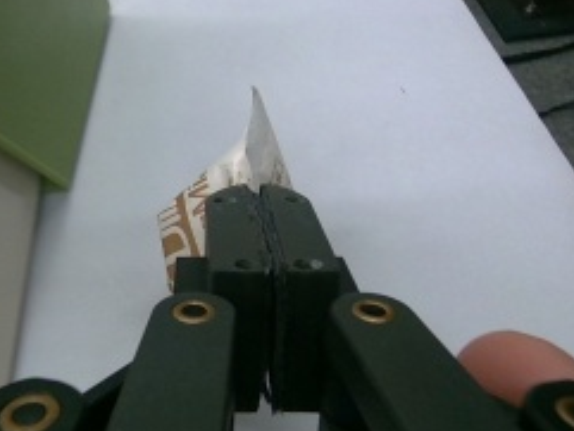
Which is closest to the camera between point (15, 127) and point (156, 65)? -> point (15, 127)
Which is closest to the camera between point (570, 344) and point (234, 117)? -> point (570, 344)
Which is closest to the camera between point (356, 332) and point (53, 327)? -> point (356, 332)
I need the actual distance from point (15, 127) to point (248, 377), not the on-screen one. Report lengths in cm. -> 10.6 cm
